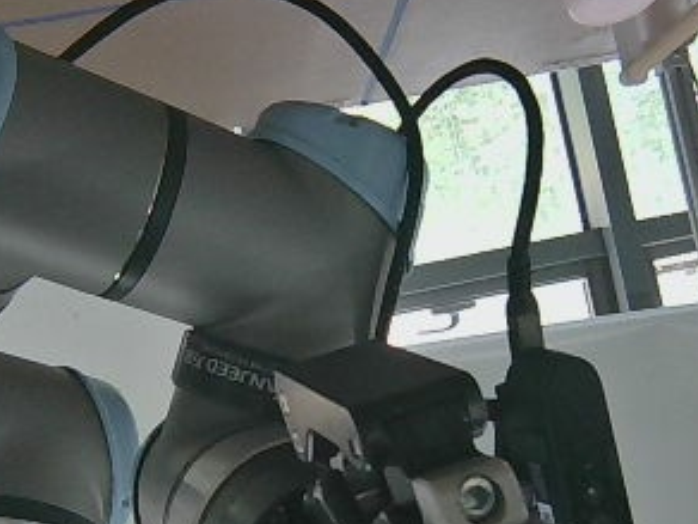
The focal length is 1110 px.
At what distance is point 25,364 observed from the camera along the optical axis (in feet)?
1.94

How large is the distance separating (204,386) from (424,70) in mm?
910

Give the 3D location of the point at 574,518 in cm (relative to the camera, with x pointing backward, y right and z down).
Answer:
(-35.0, 7.2, 8.1)

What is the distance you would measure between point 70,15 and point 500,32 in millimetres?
486

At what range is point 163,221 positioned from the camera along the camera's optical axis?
0.39 metres

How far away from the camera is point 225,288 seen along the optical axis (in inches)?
16.24

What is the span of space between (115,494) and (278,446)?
254 mm

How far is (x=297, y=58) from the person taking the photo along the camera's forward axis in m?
1.16

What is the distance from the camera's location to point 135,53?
1.05 metres

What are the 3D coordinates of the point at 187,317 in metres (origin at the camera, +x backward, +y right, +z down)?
(-0.424, -0.062, 0.021)

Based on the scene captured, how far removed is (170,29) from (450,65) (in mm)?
394

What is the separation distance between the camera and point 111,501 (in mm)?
596

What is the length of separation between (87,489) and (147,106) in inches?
10.24

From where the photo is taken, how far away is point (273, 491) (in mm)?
335

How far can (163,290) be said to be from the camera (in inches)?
16.07

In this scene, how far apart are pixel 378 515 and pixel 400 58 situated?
104.4cm

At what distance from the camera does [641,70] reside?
823 mm

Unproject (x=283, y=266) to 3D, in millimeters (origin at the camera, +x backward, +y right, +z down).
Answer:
(-416, -25, 2)
